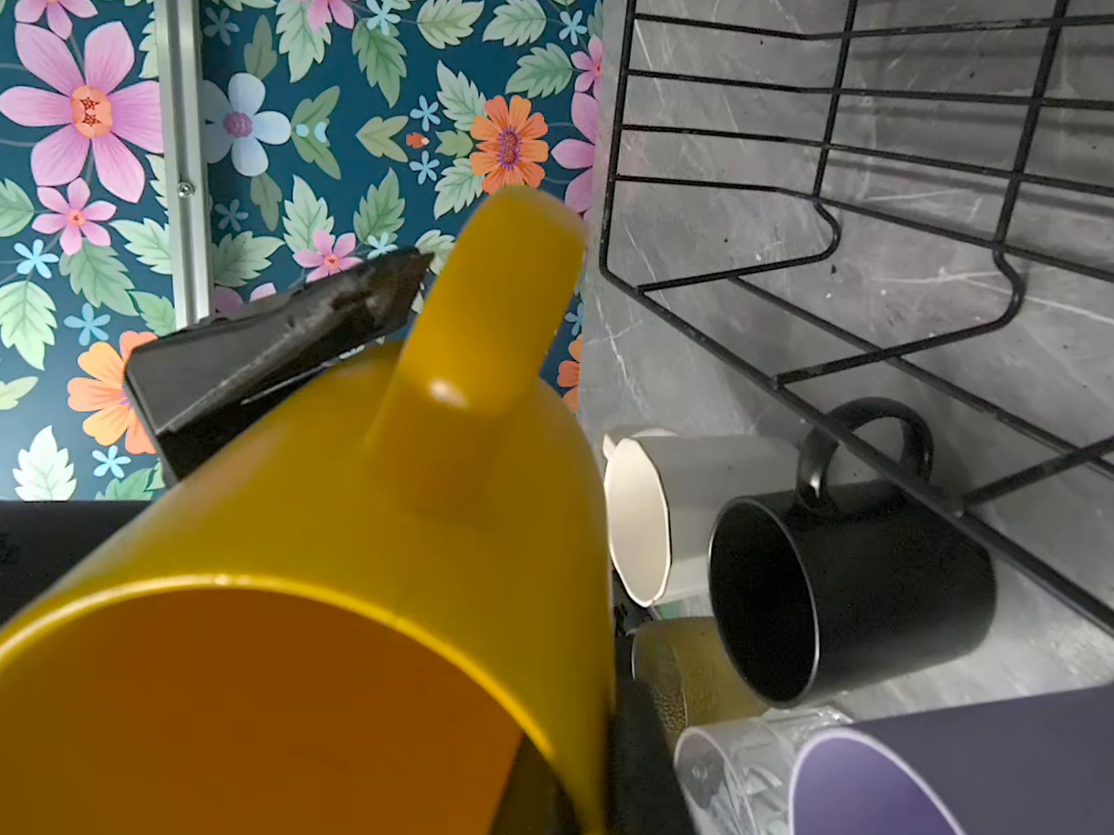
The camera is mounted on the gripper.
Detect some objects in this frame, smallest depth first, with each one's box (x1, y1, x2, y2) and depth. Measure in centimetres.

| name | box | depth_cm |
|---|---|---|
| black mug | [708, 399, 996, 706] | 25.7 |
| white mug | [603, 429, 799, 606] | 33.4 |

